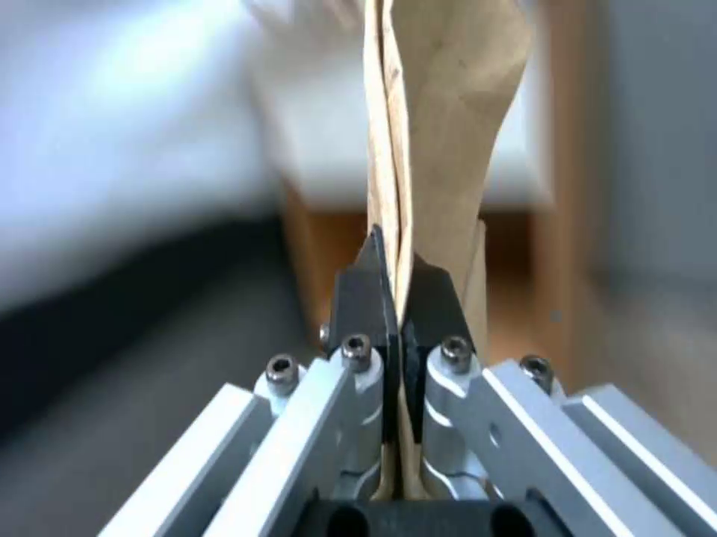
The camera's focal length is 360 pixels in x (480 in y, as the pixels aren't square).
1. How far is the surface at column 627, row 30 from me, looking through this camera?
52.3 centimeters
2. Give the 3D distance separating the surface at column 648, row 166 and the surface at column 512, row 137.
33.0 centimeters
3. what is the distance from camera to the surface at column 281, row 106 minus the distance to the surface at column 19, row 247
19.8 centimeters
